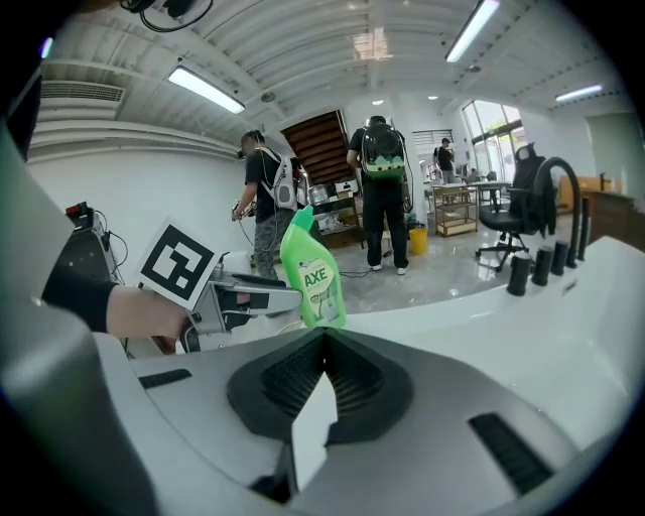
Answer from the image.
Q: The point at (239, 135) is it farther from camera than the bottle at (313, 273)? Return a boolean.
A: True
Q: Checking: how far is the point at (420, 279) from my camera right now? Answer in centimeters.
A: 126
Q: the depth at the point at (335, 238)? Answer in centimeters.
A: 278
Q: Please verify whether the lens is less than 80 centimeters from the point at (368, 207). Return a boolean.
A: False
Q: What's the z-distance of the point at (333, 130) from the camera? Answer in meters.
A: 2.91
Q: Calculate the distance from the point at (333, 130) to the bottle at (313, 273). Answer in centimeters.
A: 391
